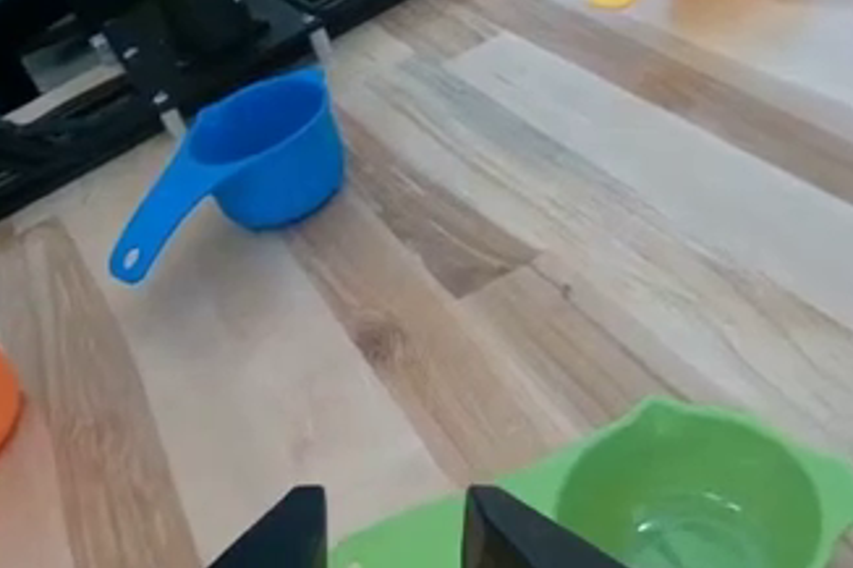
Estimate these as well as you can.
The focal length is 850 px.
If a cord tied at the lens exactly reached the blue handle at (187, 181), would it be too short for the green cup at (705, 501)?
no
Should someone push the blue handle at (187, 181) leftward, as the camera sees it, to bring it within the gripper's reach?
no
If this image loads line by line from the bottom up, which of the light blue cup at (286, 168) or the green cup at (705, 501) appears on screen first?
the green cup
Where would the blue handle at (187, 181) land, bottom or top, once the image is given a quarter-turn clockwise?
top
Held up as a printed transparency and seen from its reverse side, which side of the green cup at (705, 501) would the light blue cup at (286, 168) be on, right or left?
right
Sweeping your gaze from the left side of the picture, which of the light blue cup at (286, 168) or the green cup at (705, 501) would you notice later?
the green cup
